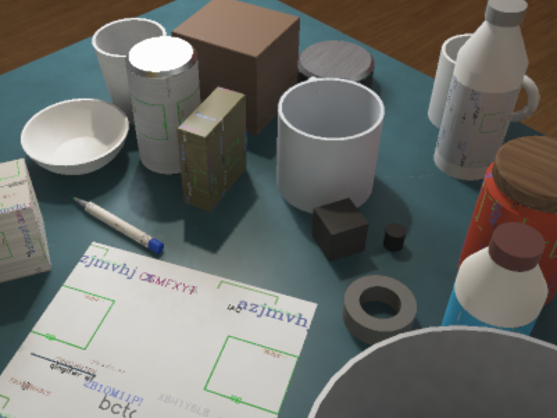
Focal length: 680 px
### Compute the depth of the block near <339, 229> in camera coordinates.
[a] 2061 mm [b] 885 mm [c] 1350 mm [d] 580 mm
d

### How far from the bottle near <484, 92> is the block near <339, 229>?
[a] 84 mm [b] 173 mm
b

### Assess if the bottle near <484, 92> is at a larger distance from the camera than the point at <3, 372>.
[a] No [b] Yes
b

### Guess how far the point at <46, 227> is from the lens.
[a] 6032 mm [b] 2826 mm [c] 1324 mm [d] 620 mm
d

